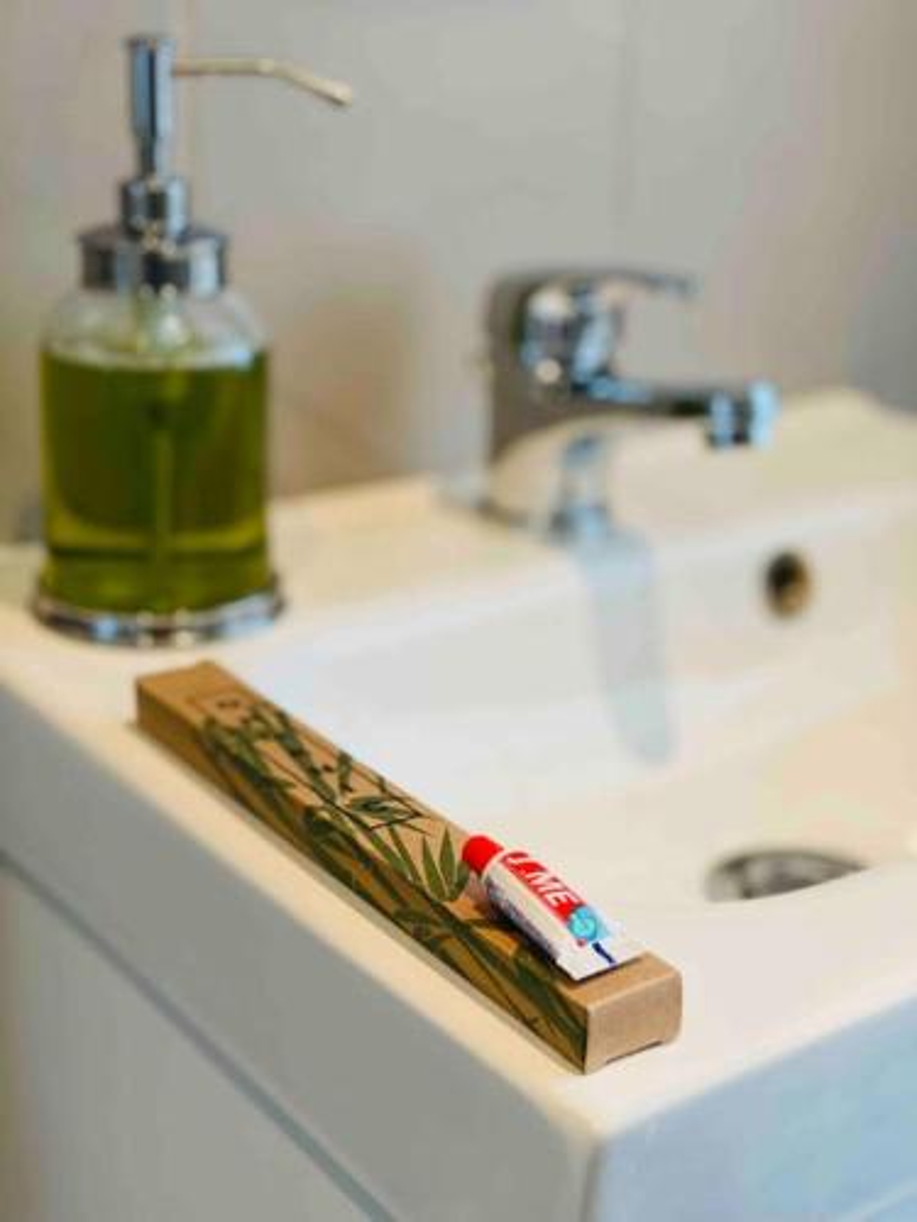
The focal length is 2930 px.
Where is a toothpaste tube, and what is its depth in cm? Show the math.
Position in the image: (548, 910)
Edge pixels: (465, 841), (617, 966)
Apparent size = sqrt((617 - 465)^2 + (966 - 841)^2) = 197 px
Real size ≈ 4.9 cm
Distance from the camera = focal length * real size / apparent size = 2930 * 4.9 / 197 = 72.9 cm
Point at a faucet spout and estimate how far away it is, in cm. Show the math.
Position in the image: (590, 387)
Edge pixels: (492, 367), (773, 421)
Apparent size = sqrt((773 - 492)^2 + (421 - 367)^2) = 286 px
Real size ≈ 10.0 cm
Distance from the camera = focal length * real size / apparent size = 2930 * 10.0 / 286 = 102.4 cm
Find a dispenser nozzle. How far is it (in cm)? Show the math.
Position in the image: (160, 91)
Edge pixels: (130, 101), (346, 84)
Apparent size = sqrt((346 - 130)^2 + (101 - 84)^2) = 217 px
Real size ≈ 6.6 cm
Distance from the camera = focal length * real size / apparent size = 2930 * 6.6 / 217 = 89.1 cm
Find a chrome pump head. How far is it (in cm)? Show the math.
Position in the image: (162, 191)
Edge pixels: (128, 292), (216, 59)
Apparent size = sqrt((216 - 128)^2 + (292 - 59)^2) = 249 px
Real size ≈ 7.6 cm
Distance from the camera = focal length * real size / apparent size = 2930 * 7.6 / 249 = 89.4 cm
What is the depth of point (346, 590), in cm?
97.1
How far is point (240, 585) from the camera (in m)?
0.93
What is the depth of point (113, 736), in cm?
85.8
